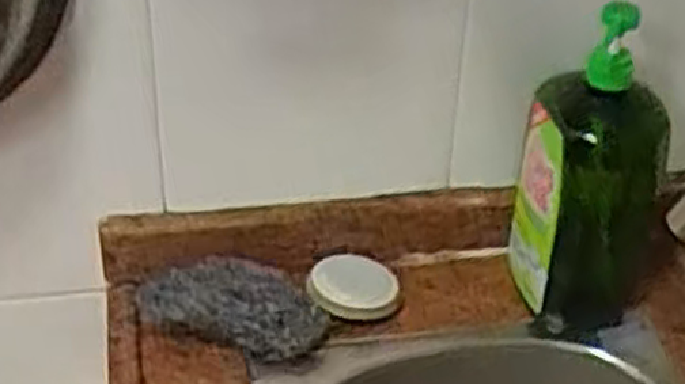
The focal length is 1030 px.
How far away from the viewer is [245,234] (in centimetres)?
92.7

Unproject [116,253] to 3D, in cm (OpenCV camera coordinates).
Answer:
(-19.3, 5.2, 91.2)

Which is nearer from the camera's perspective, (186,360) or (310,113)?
(186,360)

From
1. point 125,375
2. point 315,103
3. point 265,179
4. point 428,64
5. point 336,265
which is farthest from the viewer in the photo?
point 265,179

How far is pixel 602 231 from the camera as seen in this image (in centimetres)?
88.0

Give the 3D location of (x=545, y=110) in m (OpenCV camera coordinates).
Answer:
(0.162, -0.065, 0.815)

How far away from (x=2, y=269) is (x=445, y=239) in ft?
1.28

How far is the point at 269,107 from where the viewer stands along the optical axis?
126.4 centimetres

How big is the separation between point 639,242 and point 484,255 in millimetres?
145

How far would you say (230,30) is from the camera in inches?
42.62

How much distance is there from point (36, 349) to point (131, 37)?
0.32m

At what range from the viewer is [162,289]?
907 millimetres

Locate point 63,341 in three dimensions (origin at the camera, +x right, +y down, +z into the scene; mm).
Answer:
(-252, 136, 969)

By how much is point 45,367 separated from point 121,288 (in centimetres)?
12.5

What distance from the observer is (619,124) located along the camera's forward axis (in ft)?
2.67

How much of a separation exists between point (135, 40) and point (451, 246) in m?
0.39

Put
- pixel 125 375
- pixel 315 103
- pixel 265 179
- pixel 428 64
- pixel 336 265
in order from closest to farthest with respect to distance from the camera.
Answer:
pixel 125 375, pixel 336 265, pixel 428 64, pixel 315 103, pixel 265 179

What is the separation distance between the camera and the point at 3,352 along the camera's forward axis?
3.146 feet

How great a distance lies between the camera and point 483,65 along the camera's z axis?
1108 mm

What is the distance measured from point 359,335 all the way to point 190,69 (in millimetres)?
442

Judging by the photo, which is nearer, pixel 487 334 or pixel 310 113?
pixel 487 334

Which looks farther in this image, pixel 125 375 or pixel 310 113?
pixel 310 113

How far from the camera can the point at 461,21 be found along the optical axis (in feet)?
3.26
